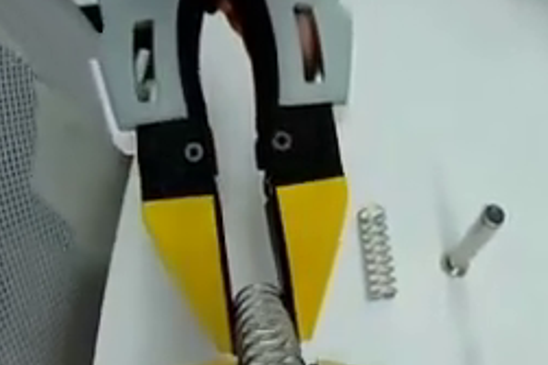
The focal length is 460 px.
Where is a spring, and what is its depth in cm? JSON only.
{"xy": [269, 352], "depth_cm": 12.0}
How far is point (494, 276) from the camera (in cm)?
23.8
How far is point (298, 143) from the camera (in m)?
0.132
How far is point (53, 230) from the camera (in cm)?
25.7
